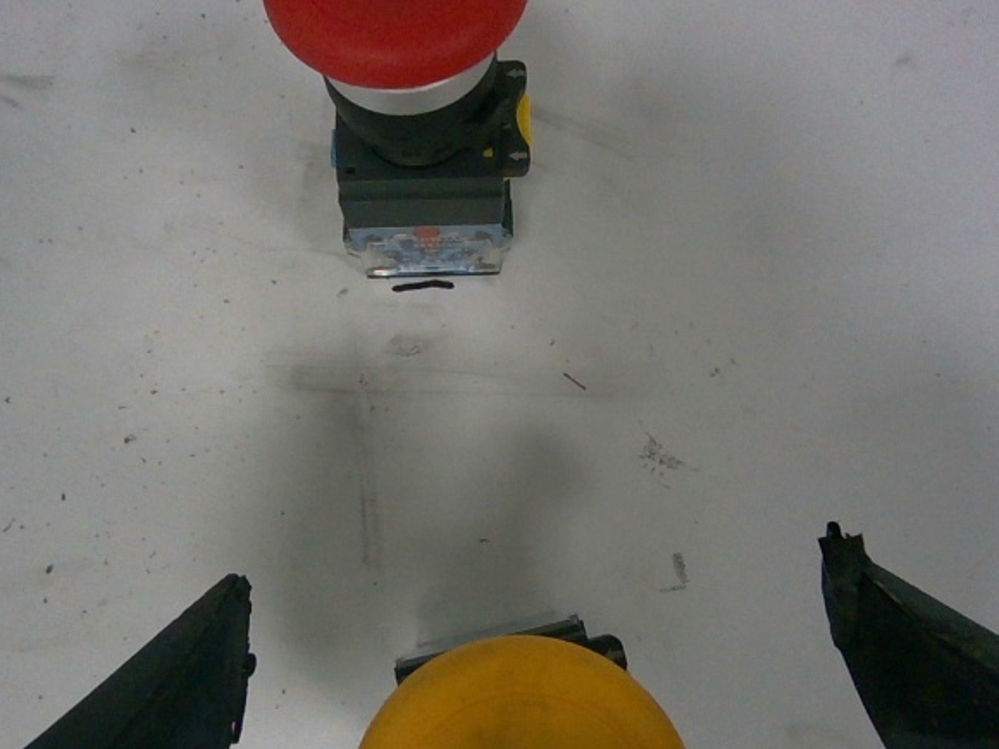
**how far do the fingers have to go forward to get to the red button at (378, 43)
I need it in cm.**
3.1 cm

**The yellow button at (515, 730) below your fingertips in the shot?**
Yes

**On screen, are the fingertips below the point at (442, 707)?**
No

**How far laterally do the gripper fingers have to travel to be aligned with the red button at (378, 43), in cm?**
Left by 1.8 cm

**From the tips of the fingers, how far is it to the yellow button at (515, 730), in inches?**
1.2 in

